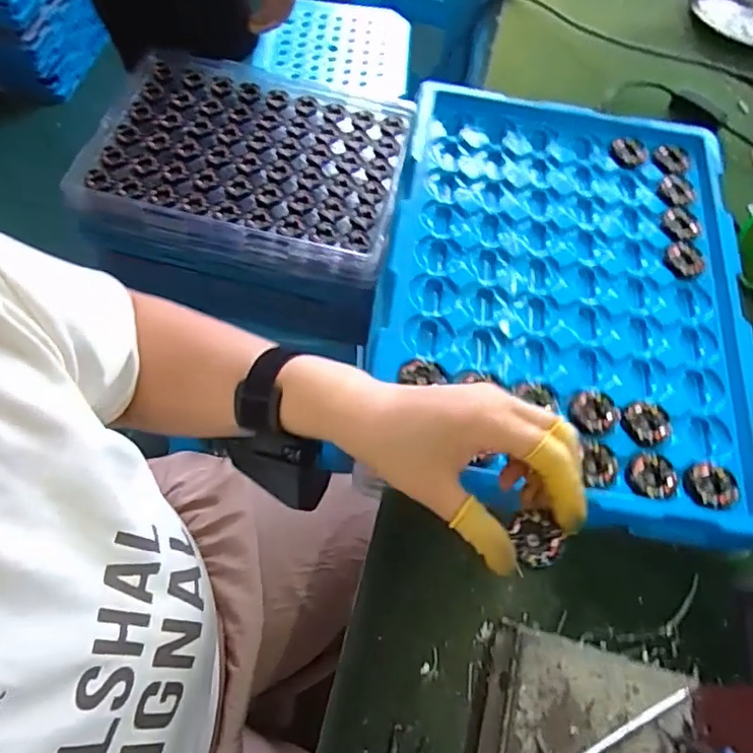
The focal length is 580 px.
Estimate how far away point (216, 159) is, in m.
0.697
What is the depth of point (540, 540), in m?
0.301
